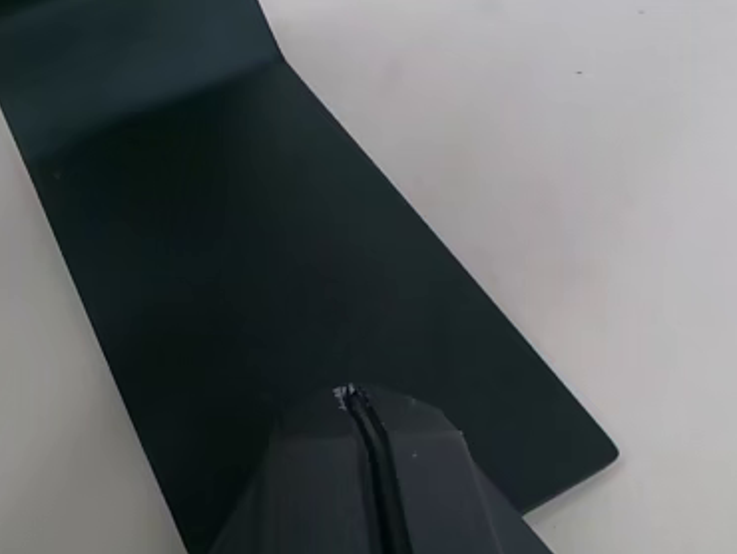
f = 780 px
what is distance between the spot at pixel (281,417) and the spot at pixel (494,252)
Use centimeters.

5.3 cm

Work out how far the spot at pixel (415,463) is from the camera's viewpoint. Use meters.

0.073 m

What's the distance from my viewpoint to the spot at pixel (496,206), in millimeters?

135 mm

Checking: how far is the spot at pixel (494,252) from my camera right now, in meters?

0.129 m

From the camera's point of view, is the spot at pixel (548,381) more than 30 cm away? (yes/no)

no

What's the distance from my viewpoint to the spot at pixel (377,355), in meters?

0.109 m

